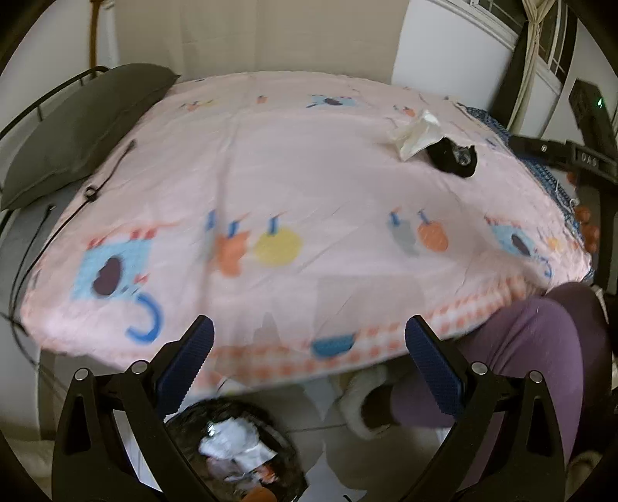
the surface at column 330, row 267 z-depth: 22.0 cm.
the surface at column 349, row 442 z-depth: 40.3 cm.
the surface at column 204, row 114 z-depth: 43.4 cm.
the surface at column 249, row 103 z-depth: 47.8 cm.
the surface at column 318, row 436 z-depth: 41.1 cm.
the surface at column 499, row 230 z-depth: 28.9 cm.
